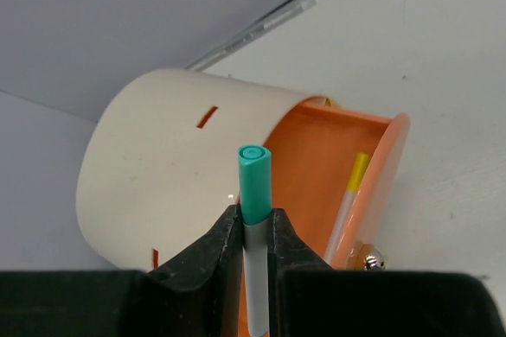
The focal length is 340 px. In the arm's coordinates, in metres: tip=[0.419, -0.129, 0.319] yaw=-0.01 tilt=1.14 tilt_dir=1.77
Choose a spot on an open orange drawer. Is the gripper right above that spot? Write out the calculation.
Open orange drawer: at (391, 165)
Where the gripper would land: (330, 229)
Gap right in the picture ≈ 0.050 m
Gap up in the picture ≈ 0.039 m
Picture right, in the arm's axes = (cos(yaw), sin(yaw)) = (cos(-0.01), sin(-0.01)) = (1.000, -0.010)
Picture up, in the arm's axes = (-sin(yaw), cos(yaw)) = (0.010, 1.000)
Move = gap right × picture right + gap up × picture up = 0.050 × (1.000, -0.010) + 0.039 × (0.010, 1.000) = (0.050, 0.038) m
New position = tip + move = (0.419, -0.129) + (0.050, 0.038) = (0.469, -0.091) m
Length of the move = √(0.050² + 0.038²) = 0.063 m
Lined up (within 0.02 m)? 0.063 ≥ 0.02, so no
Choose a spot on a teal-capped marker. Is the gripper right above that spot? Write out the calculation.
Teal-capped marker: at (253, 178)
Where the gripper would land: (330, 229)
Gap right in the picture ≈ 0.012 m, ignoring height (the point only appears left of the landing spot because of the viewpoint)
Gap up in the picture ≈ 0.010 m
Picture right, in the arm's axes = (cos(yaw), sin(yaw)) = (cos(-0.01), sin(-0.01)) = (1.000, -0.010)
Picture up, in the arm's axes = (-sin(yaw), cos(yaw)) = (0.010, 1.000)
Move = gap right × picture right + gap up × picture up = 0.012 × (1.000, -0.010) + 0.010 × (0.010, 1.000) = (0.012, 0.010) m
New position = tip + move = (0.419, -0.129) + (0.012, 0.010) = (0.431, -0.119) m
Length of the move = √(0.012² + 0.010²) = 0.016 m
Lined up (within 0.02 m)? 0.016 < 0.02, so yes
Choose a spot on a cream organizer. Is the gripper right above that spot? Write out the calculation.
Cream organizer: at (164, 139)
Where the gripper would land: (330, 229)
Gap right in the picture ≈ -0.107 m
Gap up in the picture ≈ 0.065 m
Picture right, in the arm's axes = (cos(yaw), sin(yaw)) = (cos(-0.01), sin(-0.01)) = (1.000, -0.010)
Picture up, in the arm's axes = (-sin(yaw), cos(yaw)) = (0.010, 1.000)
Move = gap right × picture right + gap up × picture up = -0.107 × (1.000, -0.010) + 0.065 × (0.010, 1.000) = (-0.106, 0.066) m
New position = tip + move = (0.419, -0.129) + (-0.106, 0.066) = (0.313, -0.063) m
Length of the move = √((-0.106)² + 0.066²) = 0.125 m
Lined up (within 0.02 m)? 0.125 ≥ 0.02, so no
